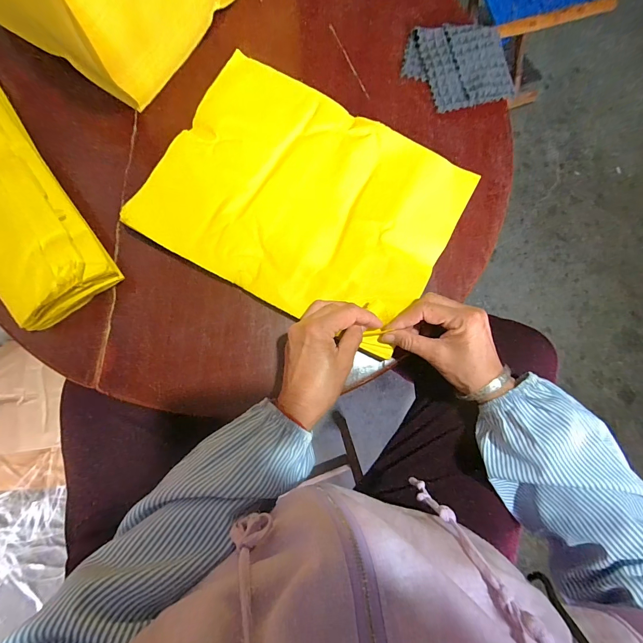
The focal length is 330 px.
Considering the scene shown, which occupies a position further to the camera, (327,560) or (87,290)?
(87,290)

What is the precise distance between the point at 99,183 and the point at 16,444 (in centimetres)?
76.9

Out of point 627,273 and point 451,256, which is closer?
point 451,256

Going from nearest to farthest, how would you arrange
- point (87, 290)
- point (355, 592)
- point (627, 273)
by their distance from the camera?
point (355, 592)
point (87, 290)
point (627, 273)

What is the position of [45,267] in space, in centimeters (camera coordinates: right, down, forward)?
(-29.0, -5.7, 35.0)

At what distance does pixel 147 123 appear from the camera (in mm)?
442

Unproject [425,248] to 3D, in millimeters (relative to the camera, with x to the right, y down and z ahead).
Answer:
(127, -89, 406)

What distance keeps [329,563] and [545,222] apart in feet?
3.766

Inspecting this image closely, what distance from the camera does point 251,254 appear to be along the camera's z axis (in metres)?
0.399

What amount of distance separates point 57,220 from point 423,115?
0.475 m

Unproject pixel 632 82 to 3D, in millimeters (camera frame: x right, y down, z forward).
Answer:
(1086, -834, 1161)

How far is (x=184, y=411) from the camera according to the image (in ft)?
1.263

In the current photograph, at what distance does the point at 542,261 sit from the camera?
991 millimetres

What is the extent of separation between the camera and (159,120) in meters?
0.447

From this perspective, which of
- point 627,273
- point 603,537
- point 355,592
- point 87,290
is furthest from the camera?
point 627,273

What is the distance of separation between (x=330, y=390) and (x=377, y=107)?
1.291 feet

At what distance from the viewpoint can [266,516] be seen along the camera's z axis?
0.741 ft

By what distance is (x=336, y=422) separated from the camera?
864 millimetres

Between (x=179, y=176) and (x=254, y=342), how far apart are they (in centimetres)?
21.8

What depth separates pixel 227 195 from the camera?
0.405m

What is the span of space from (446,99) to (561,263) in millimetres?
774

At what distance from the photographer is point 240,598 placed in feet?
0.586
